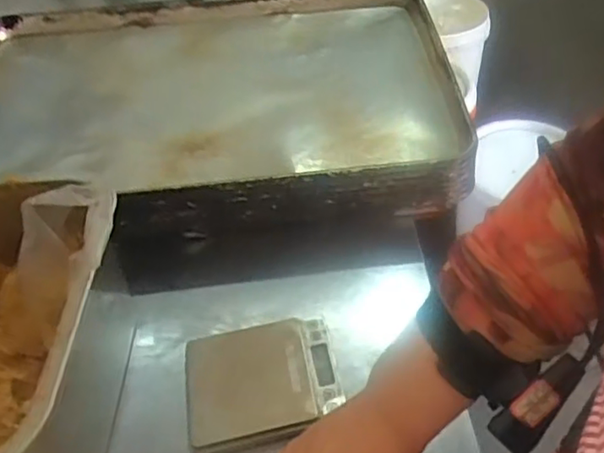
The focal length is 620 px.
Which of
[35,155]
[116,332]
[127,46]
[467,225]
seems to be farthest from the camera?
[467,225]

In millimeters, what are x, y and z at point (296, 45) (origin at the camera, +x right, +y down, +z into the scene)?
(-6, -238, 816)

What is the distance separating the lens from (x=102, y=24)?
89.5 cm

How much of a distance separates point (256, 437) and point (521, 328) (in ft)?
0.81

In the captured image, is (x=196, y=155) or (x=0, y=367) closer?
(x=0, y=367)

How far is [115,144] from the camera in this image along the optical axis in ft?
2.24

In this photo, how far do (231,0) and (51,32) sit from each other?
25.2 centimetres

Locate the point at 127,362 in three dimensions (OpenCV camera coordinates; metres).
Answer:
(-0.154, 0.121, 0.575)

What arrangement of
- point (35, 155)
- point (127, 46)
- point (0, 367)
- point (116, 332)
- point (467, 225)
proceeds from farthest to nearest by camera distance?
point (467, 225) > point (127, 46) > point (35, 155) > point (116, 332) > point (0, 367)

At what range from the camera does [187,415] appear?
1.782ft

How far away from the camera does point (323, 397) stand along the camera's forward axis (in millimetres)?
515

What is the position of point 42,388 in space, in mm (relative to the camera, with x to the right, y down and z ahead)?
(-155, 97, 393)

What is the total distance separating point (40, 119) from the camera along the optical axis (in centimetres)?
78.0

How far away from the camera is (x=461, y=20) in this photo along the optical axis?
2.03 meters

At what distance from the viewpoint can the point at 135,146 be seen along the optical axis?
683 mm

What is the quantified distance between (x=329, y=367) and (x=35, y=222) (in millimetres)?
258

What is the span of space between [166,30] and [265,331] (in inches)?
20.15

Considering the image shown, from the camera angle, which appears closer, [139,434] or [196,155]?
[139,434]

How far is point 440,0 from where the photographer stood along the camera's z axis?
200.8cm

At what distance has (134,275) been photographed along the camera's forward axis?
0.66 metres

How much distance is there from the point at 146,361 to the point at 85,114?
343mm

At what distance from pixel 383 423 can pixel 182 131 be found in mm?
435
